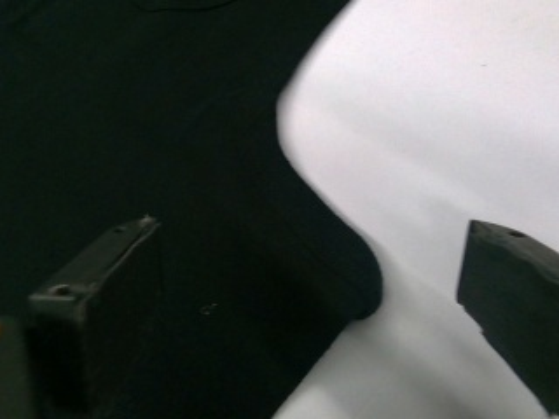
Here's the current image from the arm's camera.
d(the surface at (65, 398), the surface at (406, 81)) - 15.6 cm
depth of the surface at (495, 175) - 13.3 cm
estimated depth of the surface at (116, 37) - 20.8 cm
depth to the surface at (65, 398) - 6.2 cm
